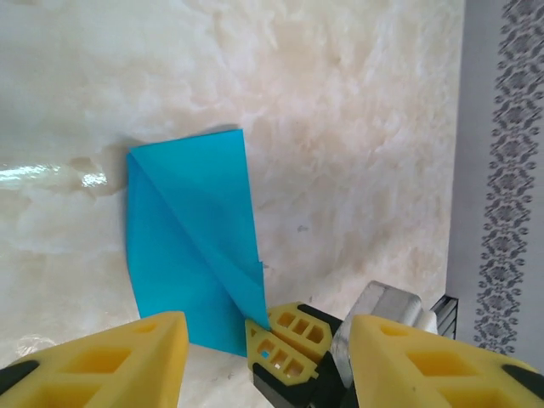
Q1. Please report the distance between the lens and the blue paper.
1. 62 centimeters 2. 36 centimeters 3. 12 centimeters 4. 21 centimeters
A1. 4

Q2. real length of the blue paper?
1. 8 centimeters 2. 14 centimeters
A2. 2

